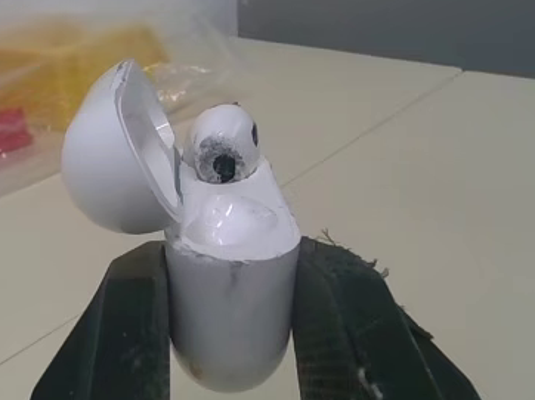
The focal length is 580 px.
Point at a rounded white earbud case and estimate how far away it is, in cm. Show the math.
Location: (216, 201)
Opposite edges: (106, 74), (285, 347)
Span in the image = √((285 - 106)² + (347 - 74)²) = 326 px
Physical span ≈ 4.9 cm
Distance from the camera = focal length · physical span / span in the image = 580 · 4.9 / 326 = 8.7 cm
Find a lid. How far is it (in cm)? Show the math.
Location: (120, 157)
Opposite edges: (117, 65), (123, 231)
Span in the image = √((123 - 117)² + (231 - 65)²) = 166 px
Physical span ≈ 2.4 cm
Distance from the camera = focal length · physical span / span in the image = 580 · 2.4 / 166 = 8.4 cm
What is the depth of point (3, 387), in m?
0.252
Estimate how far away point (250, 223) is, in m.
0.080
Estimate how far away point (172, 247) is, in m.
0.081
